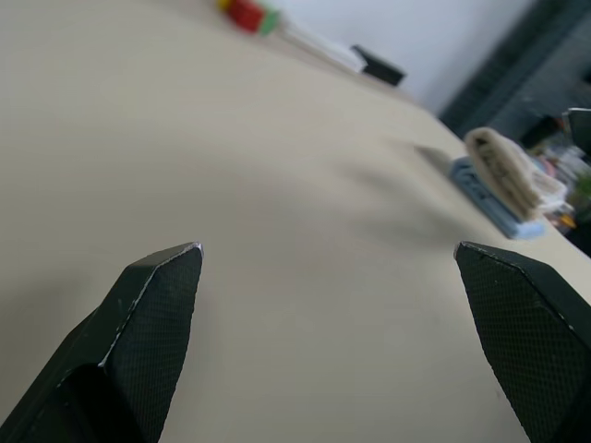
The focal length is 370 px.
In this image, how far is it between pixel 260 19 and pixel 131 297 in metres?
0.63

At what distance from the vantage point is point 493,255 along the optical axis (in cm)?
8.4

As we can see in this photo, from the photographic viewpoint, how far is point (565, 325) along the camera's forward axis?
6.1 cm

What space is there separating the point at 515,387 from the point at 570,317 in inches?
0.83

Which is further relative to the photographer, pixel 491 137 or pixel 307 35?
pixel 307 35

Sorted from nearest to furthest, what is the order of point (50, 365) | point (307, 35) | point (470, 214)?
1. point (50, 365)
2. point (470, 214)
3. point (307, 35)

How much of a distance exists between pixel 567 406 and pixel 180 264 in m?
0.08

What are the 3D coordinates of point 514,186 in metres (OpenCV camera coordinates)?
(0.313, -0.051, 0.514)

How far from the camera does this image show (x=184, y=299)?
0.09 meters

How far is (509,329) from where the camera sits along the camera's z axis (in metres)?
0.08

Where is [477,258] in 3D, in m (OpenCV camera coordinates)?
(0.046, 0.009, 0.091)

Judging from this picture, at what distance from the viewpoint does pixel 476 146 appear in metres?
0.55

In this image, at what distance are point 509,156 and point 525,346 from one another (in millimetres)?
534

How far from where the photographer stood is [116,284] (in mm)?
69

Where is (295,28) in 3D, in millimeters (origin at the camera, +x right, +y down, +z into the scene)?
(-1, -378, 698)

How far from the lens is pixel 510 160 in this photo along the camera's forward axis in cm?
51.9

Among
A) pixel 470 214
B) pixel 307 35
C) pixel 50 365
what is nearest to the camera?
pixel 50 365

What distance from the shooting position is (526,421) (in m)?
0.07

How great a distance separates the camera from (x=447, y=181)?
1.853 ft

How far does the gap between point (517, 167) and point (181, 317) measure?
55.8cm

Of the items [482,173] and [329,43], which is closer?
[482,173]

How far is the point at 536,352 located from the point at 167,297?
0.07 meters
